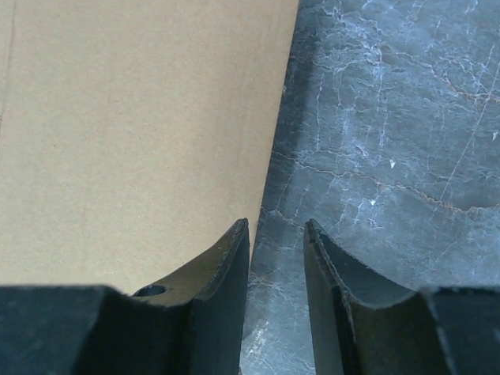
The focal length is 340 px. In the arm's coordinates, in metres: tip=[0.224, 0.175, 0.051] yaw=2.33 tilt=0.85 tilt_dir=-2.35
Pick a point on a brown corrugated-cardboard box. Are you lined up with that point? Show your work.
Brown corrugated-cardboard box: at (114, 91)
Where the gripper would land if lowered straight down: (280, 213)
Offset right in the picture ~ -0.090 m
Offset up in the picture ~ 0.068 m
Picture right, in the arm's axes = (cos(yaw), sin(yaw)) = (cos(2.33), sin(2.33)) = (-0.688, 0.725)
Picture up, in the arm's axes = (-sin(yaw), cos(yaw)) = (-0.725, -0.688)
Move = offset right * picture right + offset up * picture up = -0.090 * (-0.688, 0.725) + 0.068 * (-0.725, -0.688) = (0.013, -0.112) m
New position = tip + move = (0.224, 0.175) + (0.013, -0.112) = (0.237, 0.063) m
Length of the move = sqrt(0.013**2 + (-0.112)**2) = 0.113 m
Lined up (within 0.02 m)? 0.113 >= 0.02, so no
